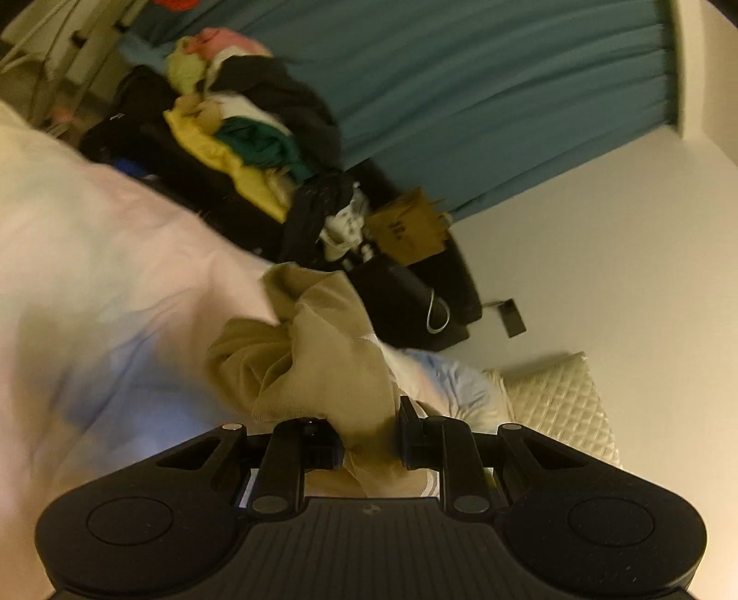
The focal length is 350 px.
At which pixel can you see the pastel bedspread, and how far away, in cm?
(115, 276), 25.9 cm

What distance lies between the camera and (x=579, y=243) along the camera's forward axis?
4.761 feet

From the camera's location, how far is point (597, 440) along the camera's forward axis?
1.042 metres

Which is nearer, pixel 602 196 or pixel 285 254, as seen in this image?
pixel 285 254

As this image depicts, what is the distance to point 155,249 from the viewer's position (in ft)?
1.016

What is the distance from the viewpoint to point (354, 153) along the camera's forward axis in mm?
1339

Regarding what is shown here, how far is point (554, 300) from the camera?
1.449 metres

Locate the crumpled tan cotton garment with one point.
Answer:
(322, 350)

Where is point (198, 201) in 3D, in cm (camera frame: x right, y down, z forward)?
(-43.4, -29.6, 73.0)

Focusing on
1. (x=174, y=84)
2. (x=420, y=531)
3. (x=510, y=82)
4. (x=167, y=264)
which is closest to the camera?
(x=420, y=531)

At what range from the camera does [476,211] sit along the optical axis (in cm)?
180.4

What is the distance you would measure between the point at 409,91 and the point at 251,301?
1179mm

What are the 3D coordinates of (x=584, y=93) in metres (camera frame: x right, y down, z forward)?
(1.000, -1.101, 1.154)

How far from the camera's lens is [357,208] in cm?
131.7

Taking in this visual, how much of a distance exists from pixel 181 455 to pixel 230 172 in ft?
2.839

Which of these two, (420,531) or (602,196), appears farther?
(602,196)

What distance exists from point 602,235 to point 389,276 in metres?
1.173

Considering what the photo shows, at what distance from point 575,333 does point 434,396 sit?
909 millimetres

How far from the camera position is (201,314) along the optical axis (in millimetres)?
338
